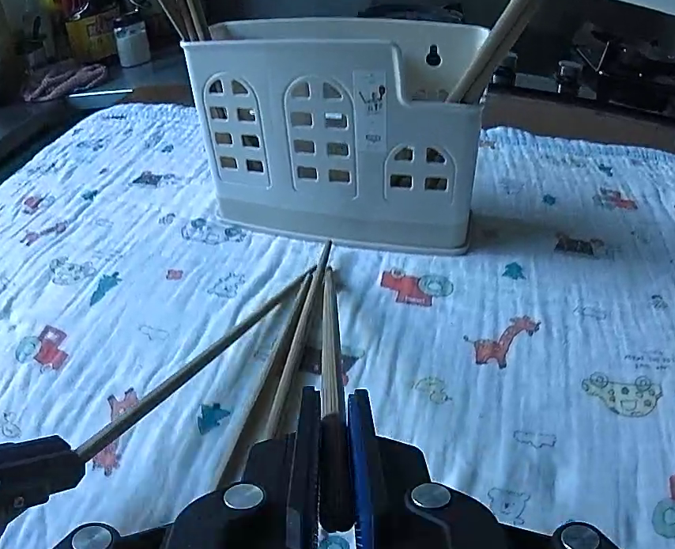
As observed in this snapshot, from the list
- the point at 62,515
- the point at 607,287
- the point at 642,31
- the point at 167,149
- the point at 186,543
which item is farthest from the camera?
the point at 642,31

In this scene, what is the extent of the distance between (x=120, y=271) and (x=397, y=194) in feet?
0.66

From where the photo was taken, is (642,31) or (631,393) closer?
(631,393)

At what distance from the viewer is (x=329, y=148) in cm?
29.7

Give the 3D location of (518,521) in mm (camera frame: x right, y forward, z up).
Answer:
(79, 181, -107)

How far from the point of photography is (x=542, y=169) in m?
0.42

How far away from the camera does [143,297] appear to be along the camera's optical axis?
0.987ft

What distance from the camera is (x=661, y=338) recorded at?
255mm

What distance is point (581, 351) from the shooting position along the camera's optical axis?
252mm

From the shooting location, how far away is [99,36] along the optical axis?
815 mm

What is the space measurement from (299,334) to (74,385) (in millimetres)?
135

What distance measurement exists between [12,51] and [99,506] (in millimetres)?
910

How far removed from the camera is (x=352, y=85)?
0.865ft

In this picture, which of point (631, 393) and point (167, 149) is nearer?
point (631, 393)

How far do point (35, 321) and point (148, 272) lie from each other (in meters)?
0.09

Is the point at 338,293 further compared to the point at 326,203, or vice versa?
the point at 326,203

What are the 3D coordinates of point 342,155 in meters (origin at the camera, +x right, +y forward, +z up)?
(0.003, 0.298, 0.074)

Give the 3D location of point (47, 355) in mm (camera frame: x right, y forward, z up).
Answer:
(-182, 264, -50)

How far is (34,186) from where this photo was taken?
449mm

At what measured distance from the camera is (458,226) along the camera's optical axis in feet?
1.03

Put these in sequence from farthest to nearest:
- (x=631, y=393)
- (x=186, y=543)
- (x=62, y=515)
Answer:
(x=631, y=393), (x=62, y=515), (x=186, y=543)

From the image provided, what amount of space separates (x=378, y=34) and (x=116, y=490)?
311 millimetres

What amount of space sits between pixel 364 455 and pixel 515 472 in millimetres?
142
